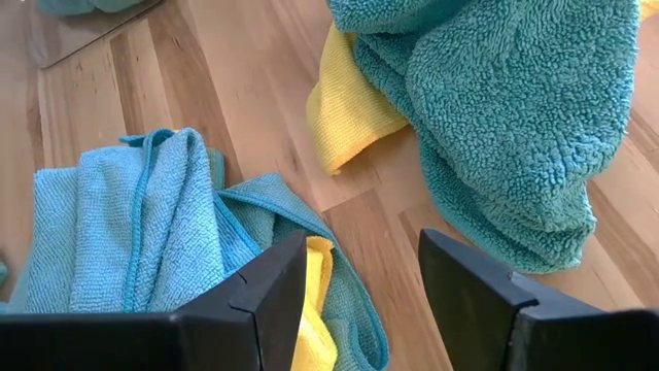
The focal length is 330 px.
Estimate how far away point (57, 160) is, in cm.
29.4
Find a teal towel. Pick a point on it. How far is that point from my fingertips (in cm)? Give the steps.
Where the fingertips would meet: pixel (368, 242), depth ≈ 10.9 cm
Teal towel: pixel (515, 113), depth ≈ 15.8 cm
Ahead = object depth − fingertip depth = 15.8 − 10.9 = 4.9 cm
Right of the fingertips ≈ 7.5 cm
Down from the fingertips ≈ -5.3 cm
Distance = √(ahead² + right² + down²) = √(4.9² + 7.5² + (-5.3)²) = 10.4 cm
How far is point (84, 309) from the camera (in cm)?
16.0
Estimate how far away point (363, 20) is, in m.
0.171
